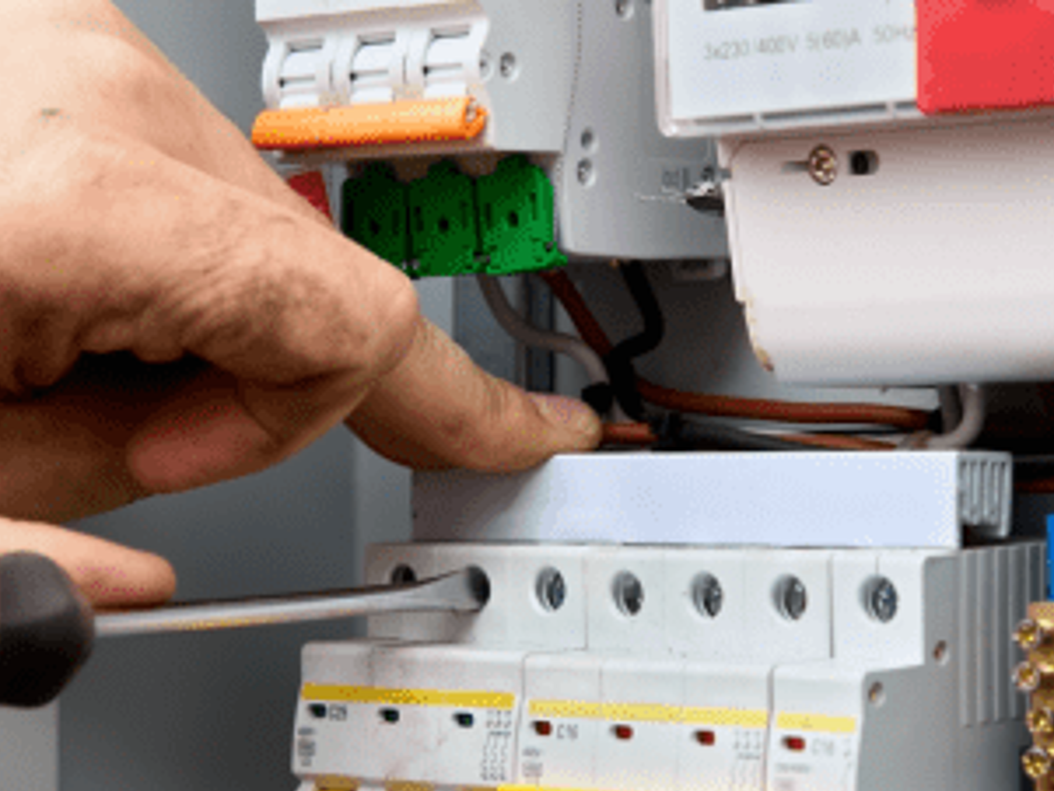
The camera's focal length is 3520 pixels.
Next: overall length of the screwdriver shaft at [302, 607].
About 7.5 centimetres.

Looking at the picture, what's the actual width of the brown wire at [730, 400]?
About 0.4 centimetres.

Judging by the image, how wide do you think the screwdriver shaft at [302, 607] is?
About 0.5 centimetres.

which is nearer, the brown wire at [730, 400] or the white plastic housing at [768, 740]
The white plastic housing.

